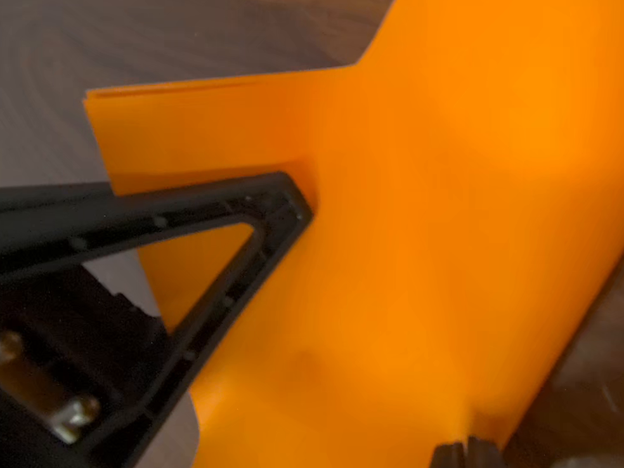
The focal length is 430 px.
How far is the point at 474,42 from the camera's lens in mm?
78

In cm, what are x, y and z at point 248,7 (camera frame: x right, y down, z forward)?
(-2.0, -7.2, 15.8)

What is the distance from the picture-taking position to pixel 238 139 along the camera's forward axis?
11.9 centimetres

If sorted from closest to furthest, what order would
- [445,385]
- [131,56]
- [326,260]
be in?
[445,385]
[326,260]
[131,56]

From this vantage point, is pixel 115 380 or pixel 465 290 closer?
pixel 465 290

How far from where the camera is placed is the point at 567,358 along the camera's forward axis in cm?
7.8

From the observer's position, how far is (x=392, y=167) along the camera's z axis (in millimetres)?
102

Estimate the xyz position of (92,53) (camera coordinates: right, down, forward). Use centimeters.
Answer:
(-10.4, -8.5, 25.8)

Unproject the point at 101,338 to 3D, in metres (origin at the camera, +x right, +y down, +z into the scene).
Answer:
(-0.050, 0.025, 0.131)

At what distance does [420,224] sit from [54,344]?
0.283 ft

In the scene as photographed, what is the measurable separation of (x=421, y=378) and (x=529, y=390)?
0.027m

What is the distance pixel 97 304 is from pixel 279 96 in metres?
0.071

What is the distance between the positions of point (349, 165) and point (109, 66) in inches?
6.91

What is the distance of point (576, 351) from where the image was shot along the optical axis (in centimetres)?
7.7

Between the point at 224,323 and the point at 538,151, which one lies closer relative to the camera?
the point at 538,151

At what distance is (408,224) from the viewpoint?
0.099 m

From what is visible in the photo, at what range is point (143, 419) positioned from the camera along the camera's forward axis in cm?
12.6

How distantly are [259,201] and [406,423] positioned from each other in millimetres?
66

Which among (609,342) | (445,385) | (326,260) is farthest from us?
(326,260)

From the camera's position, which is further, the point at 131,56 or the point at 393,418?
the point at 131,56

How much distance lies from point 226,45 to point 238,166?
0.068 m

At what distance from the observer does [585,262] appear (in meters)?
0.070

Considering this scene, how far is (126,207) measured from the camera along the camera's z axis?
114 millimetres
